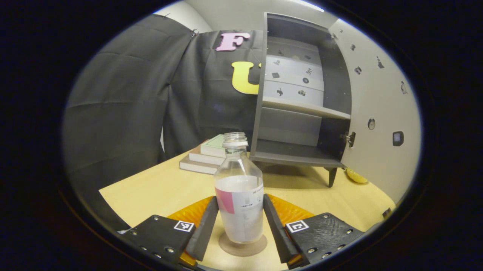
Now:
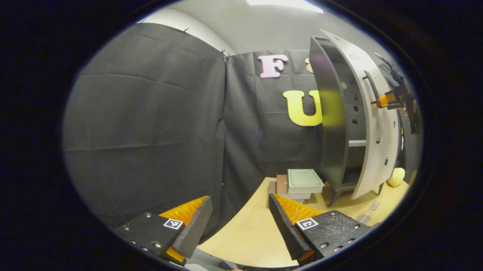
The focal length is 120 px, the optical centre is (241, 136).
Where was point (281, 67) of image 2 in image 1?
[240, 42]
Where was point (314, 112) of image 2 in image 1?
[258, 82]
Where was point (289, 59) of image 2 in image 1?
[252, 37]
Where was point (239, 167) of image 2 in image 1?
[179, 132]
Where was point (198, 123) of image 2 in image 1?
[145, 87]
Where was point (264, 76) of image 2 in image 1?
[219, 49]
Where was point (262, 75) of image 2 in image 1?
[218, 48]
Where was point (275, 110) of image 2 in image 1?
[220, 78]
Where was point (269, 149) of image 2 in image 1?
[207, 115]
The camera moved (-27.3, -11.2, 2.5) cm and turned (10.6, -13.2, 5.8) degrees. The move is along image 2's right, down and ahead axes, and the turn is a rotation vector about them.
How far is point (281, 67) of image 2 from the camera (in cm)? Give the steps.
Match in image 1: (240, 42)
Lens distortion: too large to triangulate
Estimated depth ≈ 88.3 cm
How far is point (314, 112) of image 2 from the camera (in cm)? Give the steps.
Match in image 1: (258, 82)
Lens distortion: too large to triangulate
Estimated depth ≈ 77.6 cm
